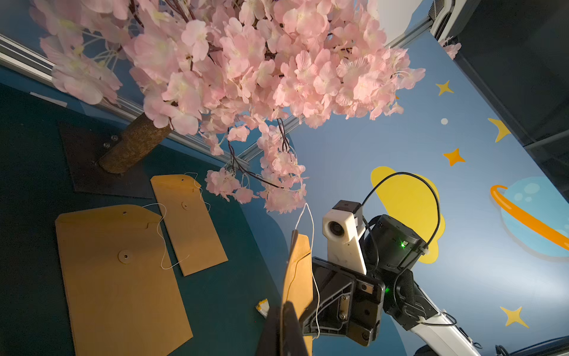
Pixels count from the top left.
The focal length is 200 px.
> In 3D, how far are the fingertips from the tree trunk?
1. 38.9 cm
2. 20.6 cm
1
